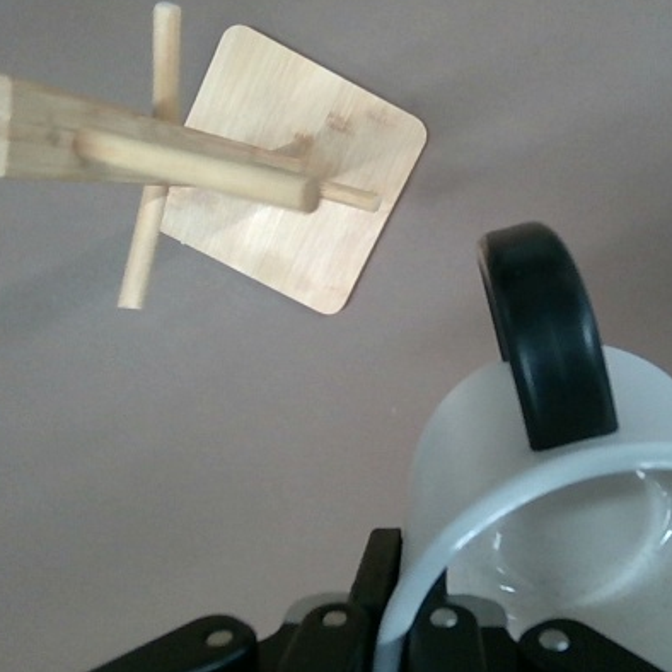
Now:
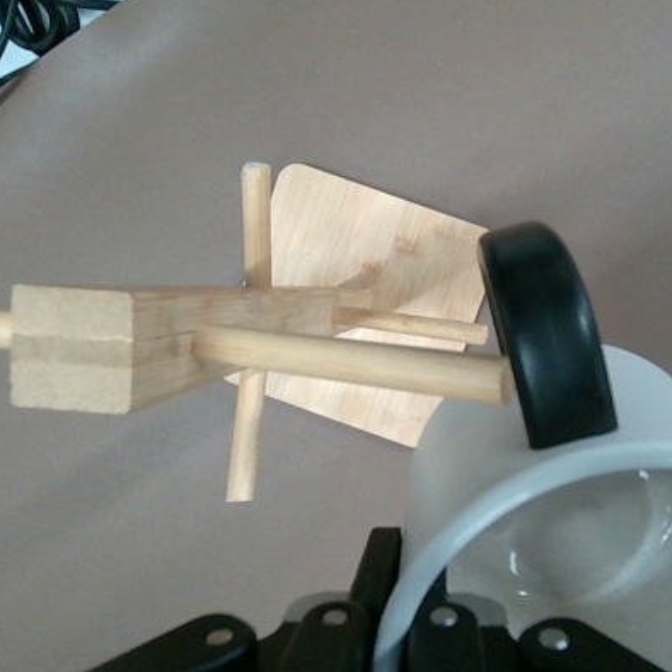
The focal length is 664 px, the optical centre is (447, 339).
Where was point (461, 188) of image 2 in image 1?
[398, 74]
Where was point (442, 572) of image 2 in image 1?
on the gripper
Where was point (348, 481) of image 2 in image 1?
[261, 338]
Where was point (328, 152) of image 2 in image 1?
[274, 18]
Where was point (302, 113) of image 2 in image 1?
out of view
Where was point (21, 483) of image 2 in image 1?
out of view
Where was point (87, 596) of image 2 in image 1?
[8, 412]
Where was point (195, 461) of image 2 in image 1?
[119, 300]
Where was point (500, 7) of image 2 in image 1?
out of view
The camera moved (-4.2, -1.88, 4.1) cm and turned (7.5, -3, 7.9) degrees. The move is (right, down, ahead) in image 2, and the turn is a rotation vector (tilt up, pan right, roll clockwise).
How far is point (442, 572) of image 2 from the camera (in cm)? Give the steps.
Match in image 1: it moves with the camera, so can't triangulate
Depth ≈ 12.3 cm
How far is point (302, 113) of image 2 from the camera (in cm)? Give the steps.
Match in image 1: out of view, so can't triangulate
Depth ≈ 46.3 cm
